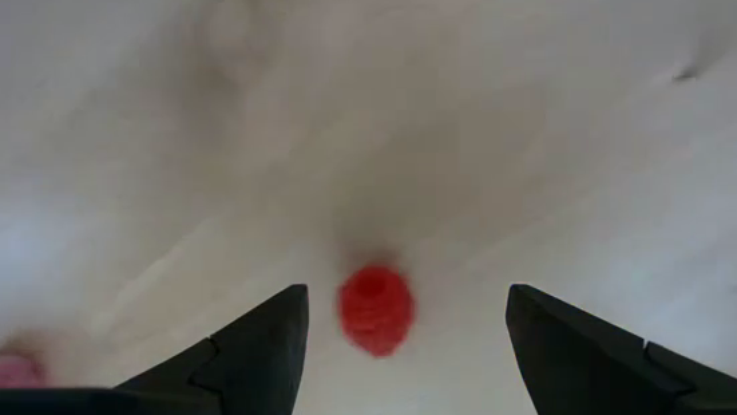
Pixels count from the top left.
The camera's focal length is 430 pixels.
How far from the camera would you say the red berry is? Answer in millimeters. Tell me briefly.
Close to 120 millimetres.
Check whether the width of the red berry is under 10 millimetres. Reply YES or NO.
NO
